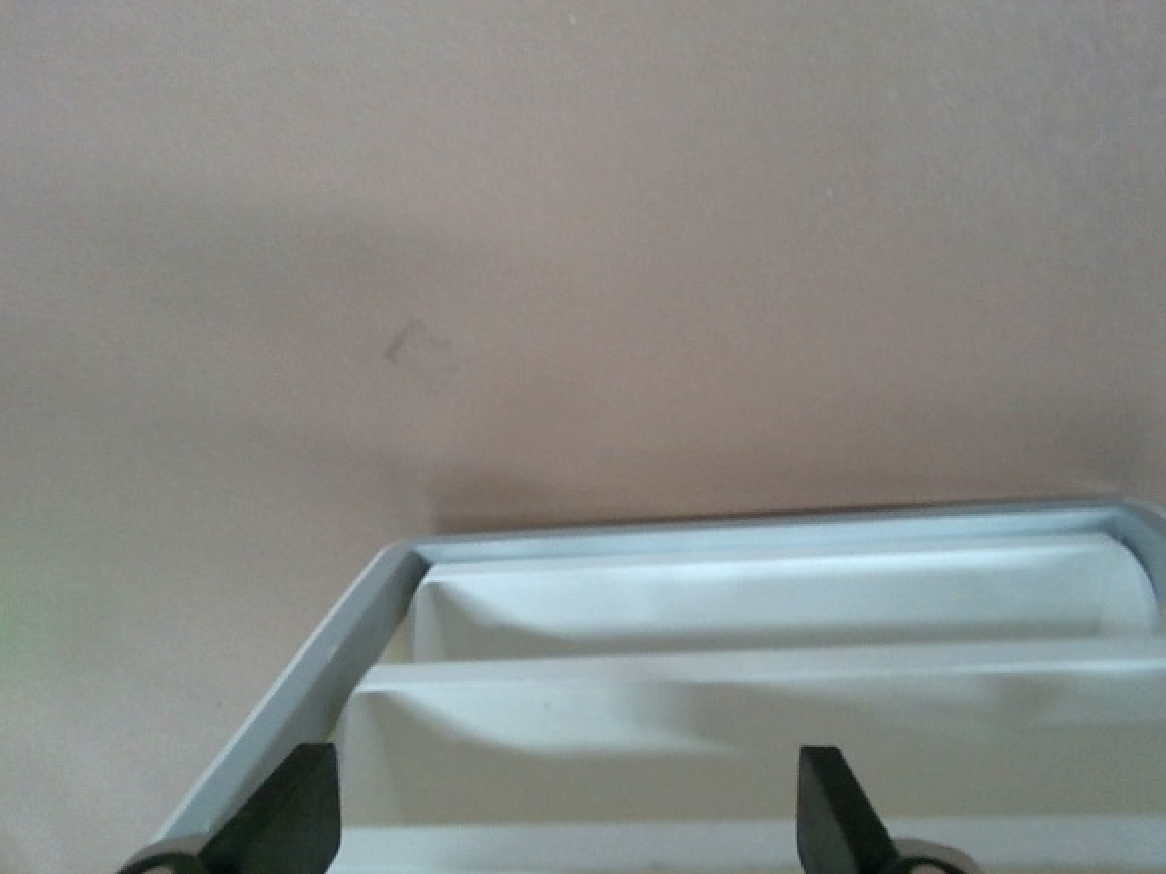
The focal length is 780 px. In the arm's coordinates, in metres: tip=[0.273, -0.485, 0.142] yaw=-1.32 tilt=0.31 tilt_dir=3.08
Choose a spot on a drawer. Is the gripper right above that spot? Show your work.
Drawer: at (673, 854)
Going straight down, the gripper lands at: (626, 516)
Error right in the picture ≈ 0.022 m
Error up in the picture ≈ -0.011 m
Picture right, in the arm's axes = (cos(yaw), sin(yaw)) = (cos(-1.32), sin(-1.32)) = (0.248, -0.969)
Picture up, in the arm's axes = (-sin(yaw), cos(yaw)) = (0.969, 0.248)
Move = error right × picture right + error up × picture up = 0.022 × (0.248, -0.969) + (-0.011) × (0.969, 0.248) = (-0.005, -0.024) m
New position = tip + move = (0.273, -0.485) + (-0.005, -0.024) = (0.268, -0.509) m
Distance to move = √((-0.005)² + (-0.024)²) = 0.025 m
Lined up (within 0.02 m)? 0.025 ≥ 0.02, so no
